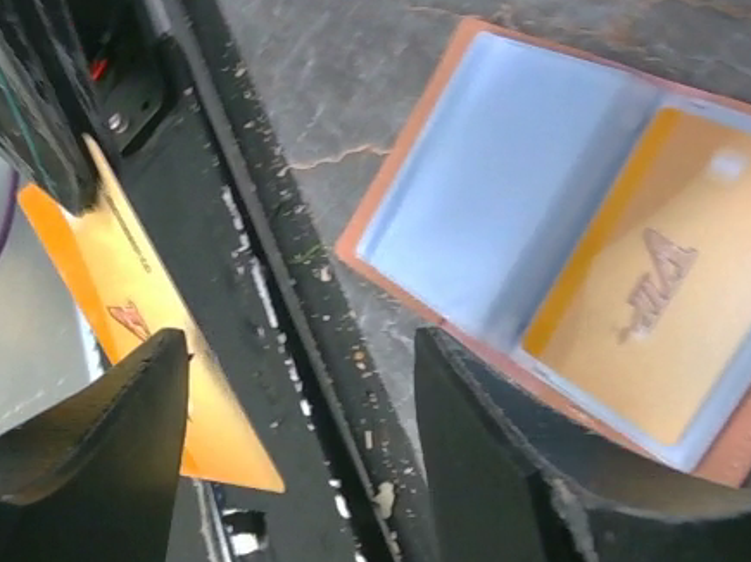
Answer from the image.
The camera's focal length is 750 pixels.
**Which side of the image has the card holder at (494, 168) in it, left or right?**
right

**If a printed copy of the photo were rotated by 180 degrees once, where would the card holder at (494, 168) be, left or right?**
left

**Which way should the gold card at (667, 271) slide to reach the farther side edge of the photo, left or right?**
left

